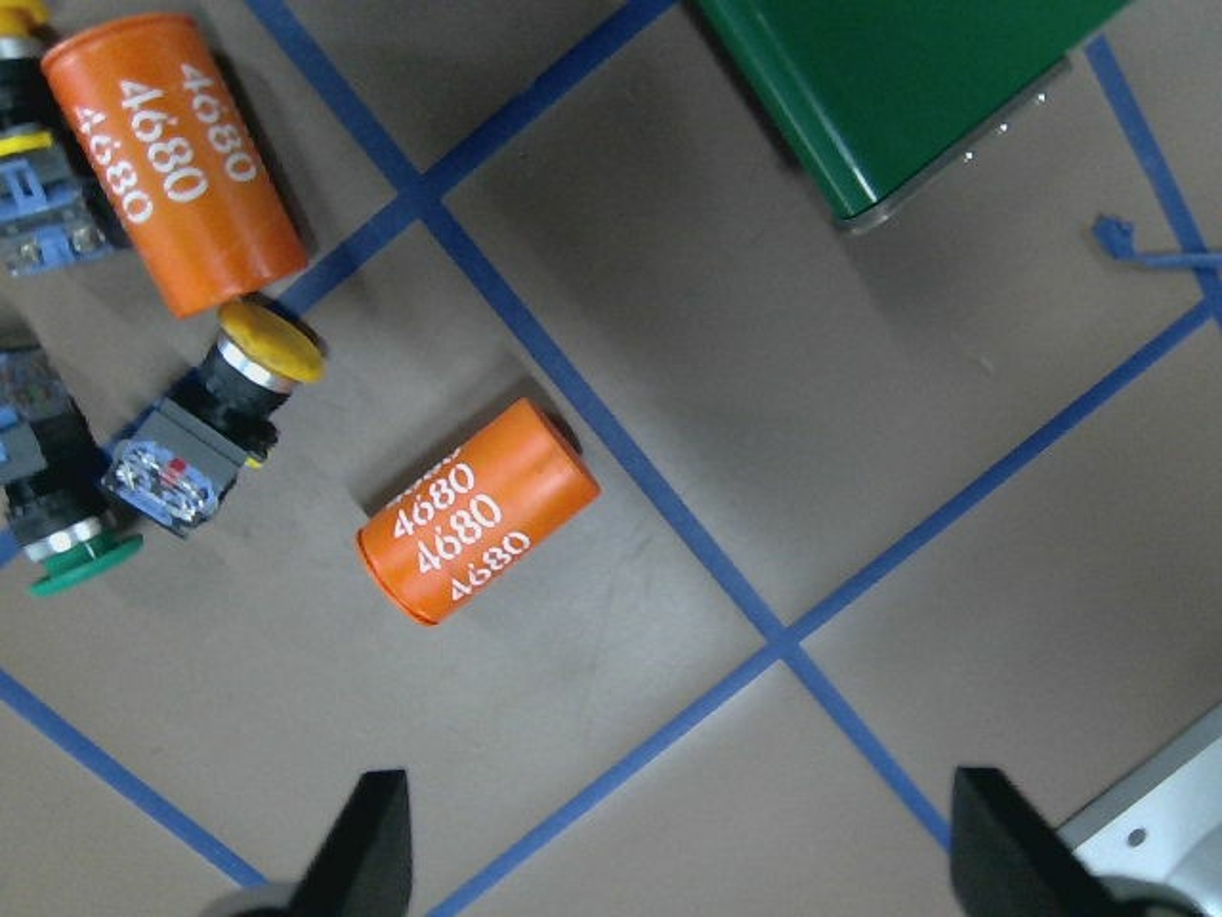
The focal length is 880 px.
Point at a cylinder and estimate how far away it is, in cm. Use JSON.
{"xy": [516, 482], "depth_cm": 30.4}
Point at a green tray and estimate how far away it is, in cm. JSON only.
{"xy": [875, 86], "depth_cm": 26.0}
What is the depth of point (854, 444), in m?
0.373
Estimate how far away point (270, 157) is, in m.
0.306
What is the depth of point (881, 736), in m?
0.417
